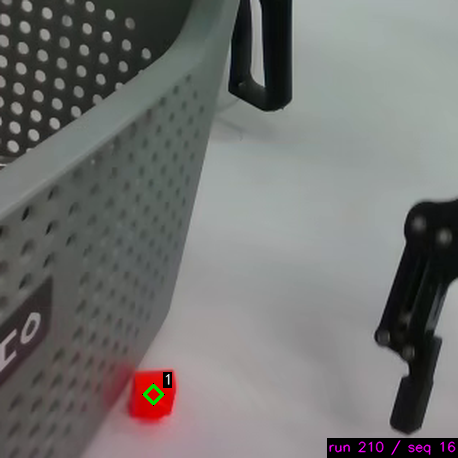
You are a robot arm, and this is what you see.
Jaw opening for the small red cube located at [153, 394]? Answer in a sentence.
The small red cube located at [153, 394] is approximately 0.7 in in width.
